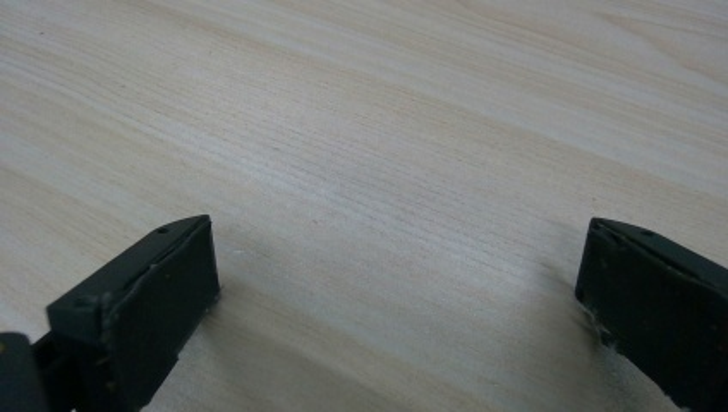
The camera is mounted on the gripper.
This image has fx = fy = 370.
The depth of the surface at column 512, row 148 is 12 centimetres.
Relative to the camera, the surface at column 617, row 208 sits at a depth of 11 centimetres.
The surface at column 316, row 234 has a depth from the camera of 11 centimetres.
The estimated depth of the surface at column 174, row 100 from the camera is 13 centimetres.
The segment joining the surface at column 617, row 208 and the surface at column 60, row 222 has a length of 17 centimetres.
The surface at column 60, row 222 lies at roughly 11 centimetres from the camera.
The z-distance from the camera to the surface at column 112, row 52 is 14 centimetres.
The vector from the surface at column 174, row 100 to the surface at column 512, row 148 has a length of 12 centimetres.
